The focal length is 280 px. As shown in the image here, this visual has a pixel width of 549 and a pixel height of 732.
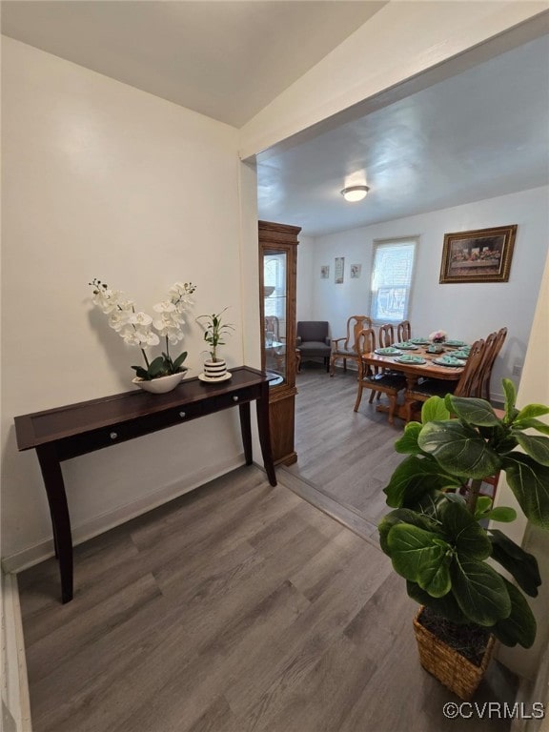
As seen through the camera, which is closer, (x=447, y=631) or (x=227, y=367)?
(x=447, y=631)

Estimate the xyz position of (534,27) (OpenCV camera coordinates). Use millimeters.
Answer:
(771, -1005, 843)

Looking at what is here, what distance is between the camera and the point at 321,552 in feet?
5.11

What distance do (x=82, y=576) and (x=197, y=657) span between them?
2.44 feet

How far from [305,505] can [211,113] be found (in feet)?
8.06

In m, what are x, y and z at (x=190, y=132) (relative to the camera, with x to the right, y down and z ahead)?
(-0.48, -1.33, 1.62)

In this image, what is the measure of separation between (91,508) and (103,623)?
1.90ft

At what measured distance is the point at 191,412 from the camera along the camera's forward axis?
1550 mm

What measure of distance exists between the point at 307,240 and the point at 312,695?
565cm

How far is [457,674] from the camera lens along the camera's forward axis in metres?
0.96

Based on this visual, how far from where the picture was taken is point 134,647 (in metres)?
1.15

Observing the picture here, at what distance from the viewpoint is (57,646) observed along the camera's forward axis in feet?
3.78

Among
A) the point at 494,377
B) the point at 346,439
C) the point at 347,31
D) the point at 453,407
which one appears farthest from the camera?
the point at 494,377

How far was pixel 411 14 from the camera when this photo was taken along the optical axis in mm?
1016

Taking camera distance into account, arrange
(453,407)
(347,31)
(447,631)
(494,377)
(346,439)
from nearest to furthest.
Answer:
(453,407)
(447,631)
(347,31)
(346,439)
(494,377)

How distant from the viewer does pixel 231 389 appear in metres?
1.67

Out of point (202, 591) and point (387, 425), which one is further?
point (387, 425)

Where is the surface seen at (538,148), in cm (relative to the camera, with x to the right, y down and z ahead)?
(200, -165, 215)

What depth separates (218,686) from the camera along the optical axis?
1040 millimetres

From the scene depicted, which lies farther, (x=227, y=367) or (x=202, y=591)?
(x=227, y=367)

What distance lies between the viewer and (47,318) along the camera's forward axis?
1354 mm

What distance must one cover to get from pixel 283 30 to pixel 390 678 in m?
2.55

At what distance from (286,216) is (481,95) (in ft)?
9.04
